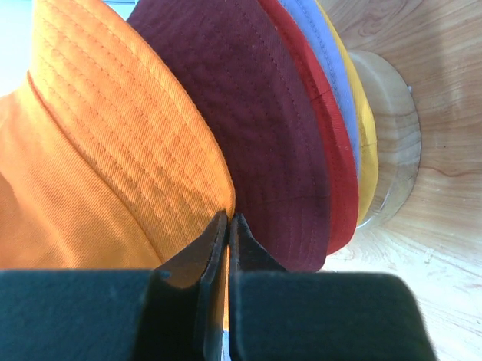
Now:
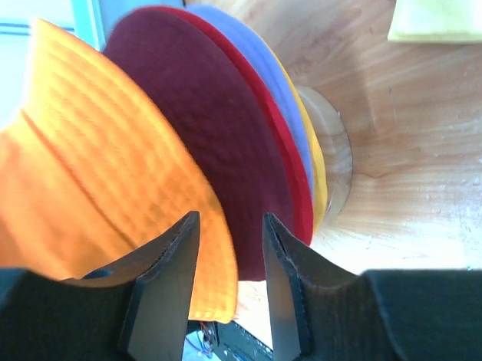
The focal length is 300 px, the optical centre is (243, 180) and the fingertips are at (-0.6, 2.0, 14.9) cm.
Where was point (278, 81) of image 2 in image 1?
[318, 28]
